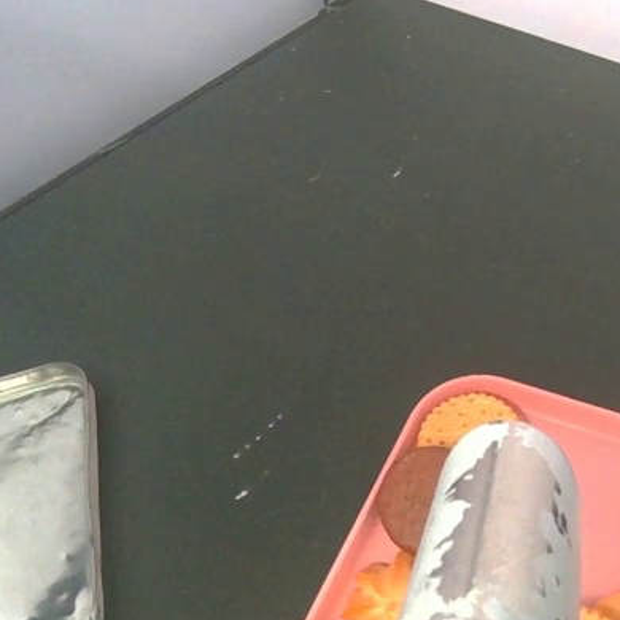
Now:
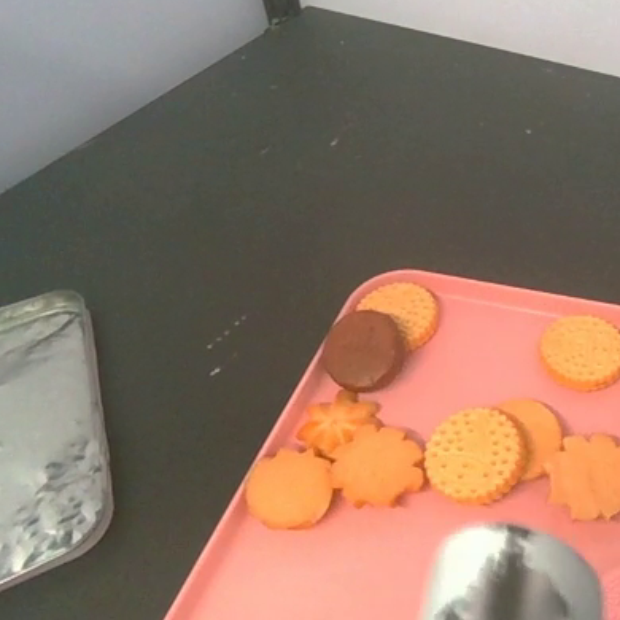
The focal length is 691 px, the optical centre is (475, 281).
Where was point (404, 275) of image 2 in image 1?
[483, 383]
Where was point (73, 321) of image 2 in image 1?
[74, 404]
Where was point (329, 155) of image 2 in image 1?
[391, 189]
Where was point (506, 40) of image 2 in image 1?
[604, 45]
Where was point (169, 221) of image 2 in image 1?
[196, 267]
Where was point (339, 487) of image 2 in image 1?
out of view
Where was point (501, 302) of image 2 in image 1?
[605, 430]
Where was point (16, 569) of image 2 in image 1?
out of view
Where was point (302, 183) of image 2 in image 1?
[357, 227]
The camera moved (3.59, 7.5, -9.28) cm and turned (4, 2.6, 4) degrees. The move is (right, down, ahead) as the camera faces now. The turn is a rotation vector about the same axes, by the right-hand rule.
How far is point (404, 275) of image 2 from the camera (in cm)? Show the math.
In image 1: (483, 383)
Lens distortion: small
Without the rotation = (483, 383) rotated by (-4, -2.6, -4) degrees = (460, 433)
Shift in y = 433 − 275 = 158 px
Pixels from centre = 433 − 281 = 152 px
Depth = (focal length × move down − pixels from centre × move ahead) ÷ shift = (691 × 7.5 − 152 × (-9.28)) ÷ 158 = (5182.5 − (-1410.56)) ÷ 158 = 6593.06 ÷ 158 = 41.7 cm
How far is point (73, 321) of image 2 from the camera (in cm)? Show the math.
In image 1: (74, 404)
Lens distortion: small
Without the rotation = (74, 404) rotated by (-4, -2.6, -4) degrees = (36, 489)
Shift in y = 489 − 321 = 168 px
Pixels from centre = 489 − 281 = 208 px
Depth = (focal length × move down − pixels from centre × move ahead) ÷ shift = (691 × 7.5 − 208 × (-9.28)) ÷ 168 = (5182.5 − (-1930.24)) ÷ 168 = 7112.74 ÷ 168 = 42.3 cm
